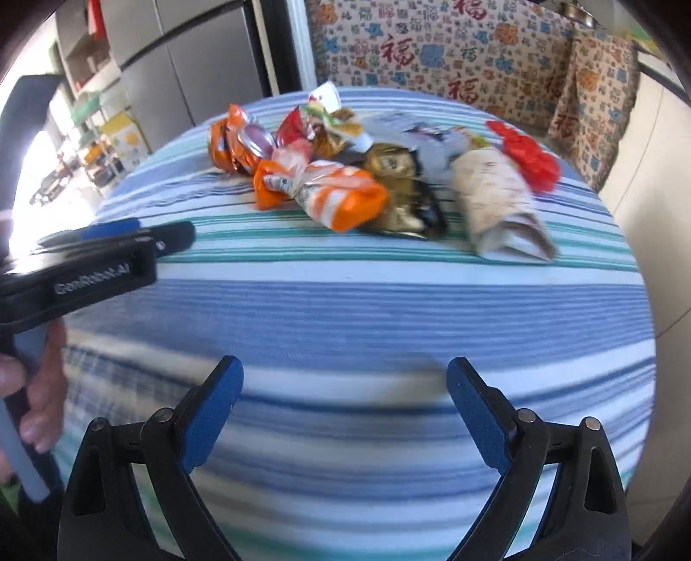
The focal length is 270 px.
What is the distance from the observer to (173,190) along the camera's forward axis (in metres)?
0.230

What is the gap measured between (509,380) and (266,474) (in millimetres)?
132

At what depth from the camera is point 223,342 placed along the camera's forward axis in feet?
0.451

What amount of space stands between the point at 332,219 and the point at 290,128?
0.413 ft

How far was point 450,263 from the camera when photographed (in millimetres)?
152

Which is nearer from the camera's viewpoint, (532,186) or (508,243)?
(508,243)

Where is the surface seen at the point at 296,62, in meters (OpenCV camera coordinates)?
(-0.166, -0.786, 0.678)

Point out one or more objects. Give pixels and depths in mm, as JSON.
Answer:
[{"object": "orange-and-white snack bag", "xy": [324, 194], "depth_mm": 144}, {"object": "red plastic scrap", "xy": [526, 156], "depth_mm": 178}, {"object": "beige rolled wrapper", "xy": [496, 194], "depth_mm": 129}, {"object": "gold-and-black wrapper", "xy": [401, 202], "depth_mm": 150}]

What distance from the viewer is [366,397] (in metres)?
0.119

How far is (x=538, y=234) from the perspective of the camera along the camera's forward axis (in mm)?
127

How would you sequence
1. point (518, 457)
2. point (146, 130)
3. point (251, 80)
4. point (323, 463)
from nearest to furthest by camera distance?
point (518, 457) < point (323, 463) < point (251, 80) < point (146, 130)

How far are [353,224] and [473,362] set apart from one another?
0.330ft

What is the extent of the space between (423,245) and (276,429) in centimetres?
13.5

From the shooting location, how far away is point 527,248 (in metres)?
0.136

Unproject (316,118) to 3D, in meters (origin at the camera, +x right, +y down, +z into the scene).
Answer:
(-0.022, -0.137, 0.186)

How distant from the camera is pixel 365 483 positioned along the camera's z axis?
96 millimetres

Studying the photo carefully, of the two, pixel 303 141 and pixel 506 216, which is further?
pixel 303 141

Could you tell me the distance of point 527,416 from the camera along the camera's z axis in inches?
2.60
